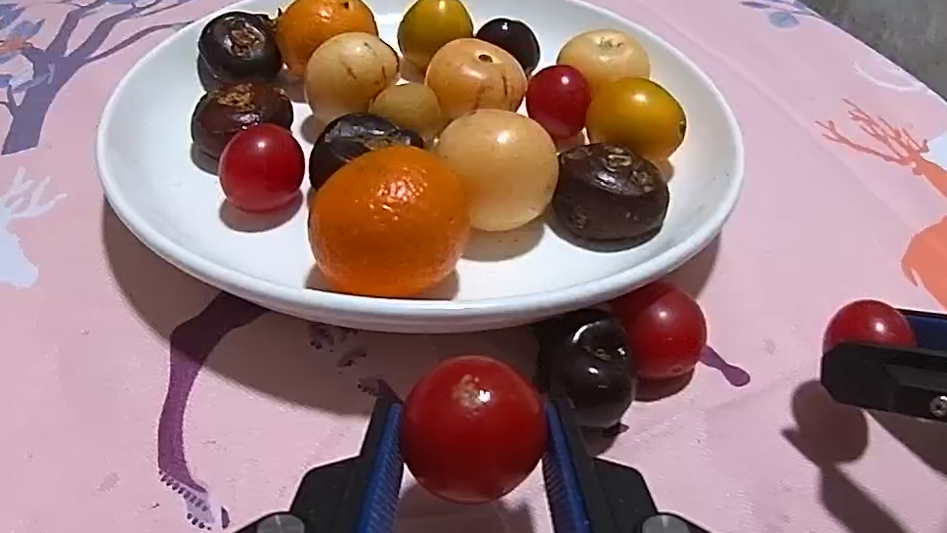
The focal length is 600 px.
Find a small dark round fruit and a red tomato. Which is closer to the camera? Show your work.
Small dark round fruit: pixel (612, 197), depth ≈ 19.3 cm
Red tomato: pixel (470, 435), depth ≈ 10.7 cm
Depths: 10.7 < 19.3
Answer: red tomato
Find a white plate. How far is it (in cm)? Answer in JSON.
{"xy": [519, 276], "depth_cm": 19.2}
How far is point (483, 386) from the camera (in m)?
0.111
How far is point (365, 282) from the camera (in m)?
0.156
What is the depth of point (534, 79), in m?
0.241
